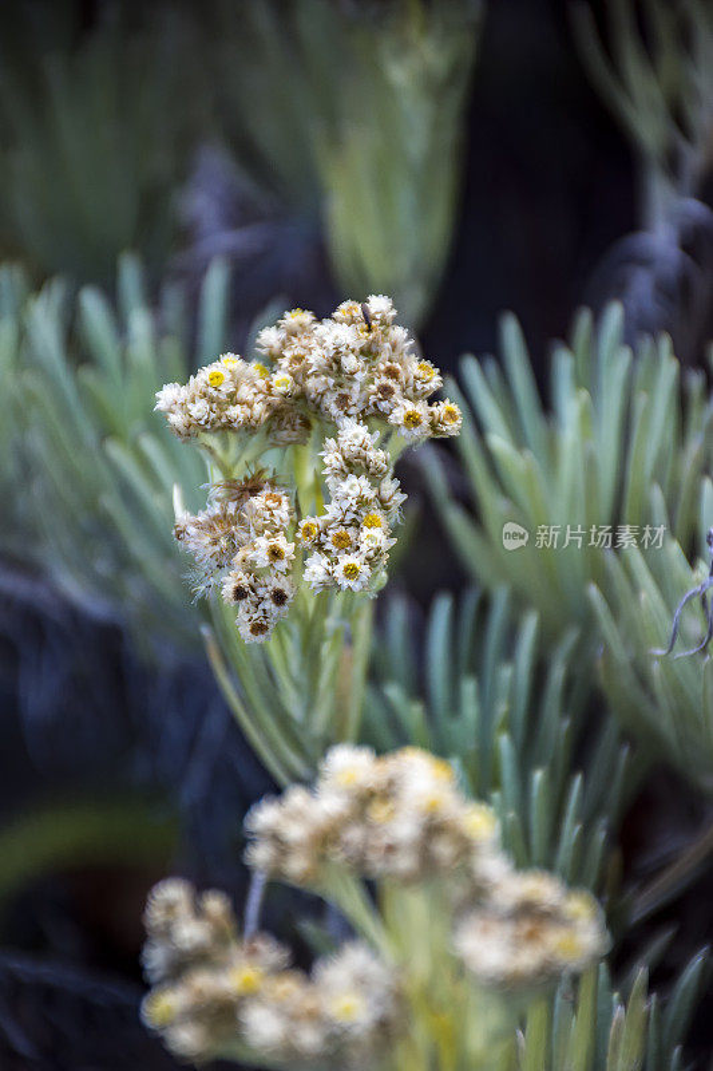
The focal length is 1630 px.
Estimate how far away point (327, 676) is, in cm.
36.3
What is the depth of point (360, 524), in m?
0.323
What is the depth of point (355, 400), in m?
0.330
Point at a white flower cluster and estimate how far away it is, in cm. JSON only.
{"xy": [423, 849], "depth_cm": 27.4}
